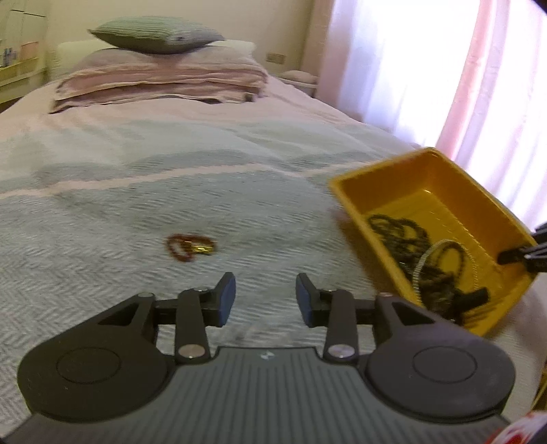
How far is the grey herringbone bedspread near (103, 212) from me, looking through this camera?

262 millimeters

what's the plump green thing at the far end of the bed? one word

pillow

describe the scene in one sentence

A wrist or gripper camera view over a bed with a grey patterned cover, showing a small dark band with a gold piece lying on it, a yellow bin of dark items tilted at the right, and black gripper jaws at the bottom.

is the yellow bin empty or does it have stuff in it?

has stuff in it

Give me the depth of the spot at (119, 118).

508 millimeters

